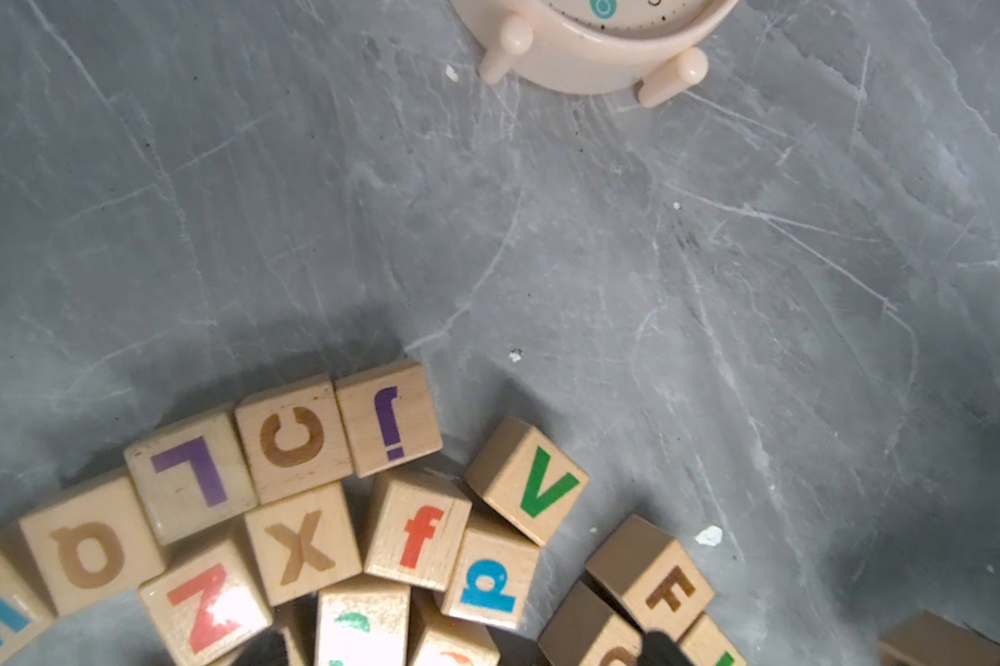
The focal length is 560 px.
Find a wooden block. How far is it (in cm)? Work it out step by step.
Pixel: (522, 474)
Edge pixels: (498, 513), (555, 444)
Size in the image = sqrt((555 - 498)^2 + (513 - 444)^2) = 89 px
Physical size ≈ 2.9 cm
Distance from the camera = focal length * physical size / size in the image = 560 * 2.9 / 89 = 18.2 cm
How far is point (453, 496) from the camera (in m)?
0.185
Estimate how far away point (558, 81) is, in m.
0.212
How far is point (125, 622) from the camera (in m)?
0.187
